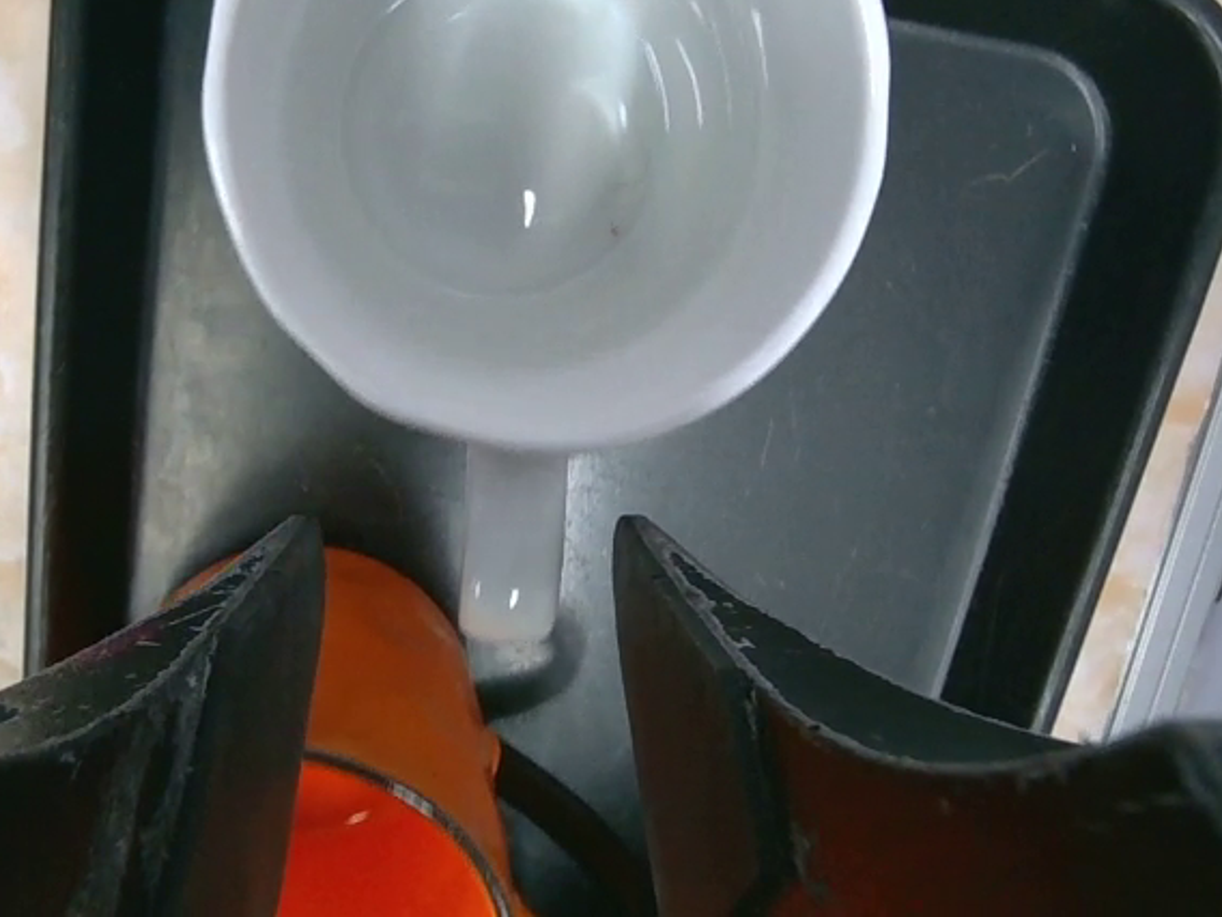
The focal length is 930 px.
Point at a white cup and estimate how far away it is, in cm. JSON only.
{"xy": [547, 78], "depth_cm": 19.6}
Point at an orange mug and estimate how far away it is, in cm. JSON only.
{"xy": [401, 853], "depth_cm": 14.8}
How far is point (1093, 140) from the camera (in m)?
0.209
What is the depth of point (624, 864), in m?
0.201
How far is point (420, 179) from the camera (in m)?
0.197
